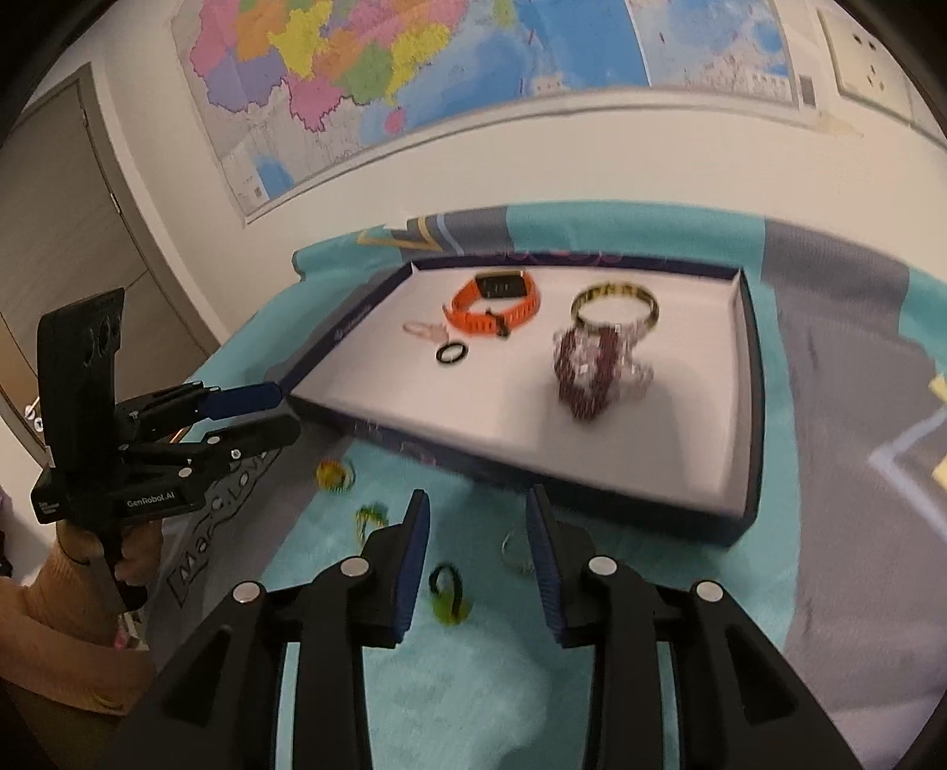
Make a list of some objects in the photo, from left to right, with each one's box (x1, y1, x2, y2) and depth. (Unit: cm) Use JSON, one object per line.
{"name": "black hair tie", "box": [436, 341, 469, 365], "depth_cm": 25.5}
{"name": "orange smart band", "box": [443, 271, 540, 338], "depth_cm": 27.1}
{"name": "dark red beaded bracelet", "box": [555, 328, 619, 422], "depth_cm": 18.0}
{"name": "yellow black bracelet", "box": [571, 283, 659, 334], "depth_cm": 23.8}

